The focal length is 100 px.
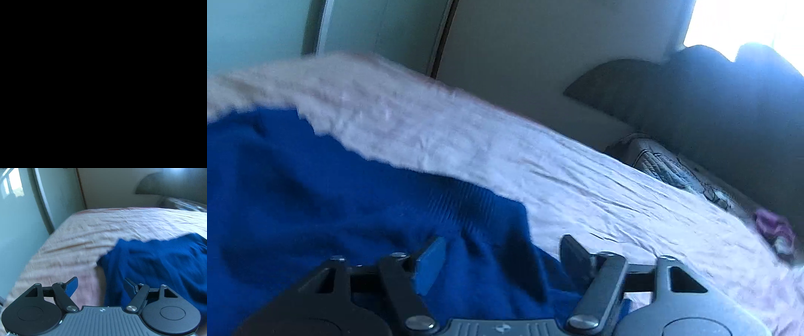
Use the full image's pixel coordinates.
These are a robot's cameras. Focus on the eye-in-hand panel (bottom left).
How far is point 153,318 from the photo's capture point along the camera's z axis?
47 millimetres

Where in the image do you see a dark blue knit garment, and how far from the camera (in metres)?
(158,264), 0.182 metres

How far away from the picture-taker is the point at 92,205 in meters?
1.43

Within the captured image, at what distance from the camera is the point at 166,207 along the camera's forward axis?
992 millimetres

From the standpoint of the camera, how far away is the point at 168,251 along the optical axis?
0.734 ft

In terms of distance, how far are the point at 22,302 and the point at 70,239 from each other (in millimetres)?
336

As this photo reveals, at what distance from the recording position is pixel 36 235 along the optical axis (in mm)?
659

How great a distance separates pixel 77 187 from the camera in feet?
3.89

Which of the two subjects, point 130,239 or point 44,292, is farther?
point 130,239

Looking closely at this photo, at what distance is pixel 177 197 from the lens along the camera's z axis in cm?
102.2

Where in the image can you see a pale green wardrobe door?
(14,224)

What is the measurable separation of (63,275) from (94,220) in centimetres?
32.7

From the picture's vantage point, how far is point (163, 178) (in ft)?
3.03

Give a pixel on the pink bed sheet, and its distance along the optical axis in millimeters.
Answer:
[89,234], 376 millimeters

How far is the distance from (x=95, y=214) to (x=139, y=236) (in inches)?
12.66

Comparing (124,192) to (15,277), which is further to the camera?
(124,192)

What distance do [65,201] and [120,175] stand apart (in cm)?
79.5

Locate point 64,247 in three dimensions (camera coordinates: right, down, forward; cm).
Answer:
(-13.2, -1.7, 33.4)

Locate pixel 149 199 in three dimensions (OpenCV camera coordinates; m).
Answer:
(0.633, -0.725, 1.190)

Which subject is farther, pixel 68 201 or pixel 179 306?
pixel 68 201
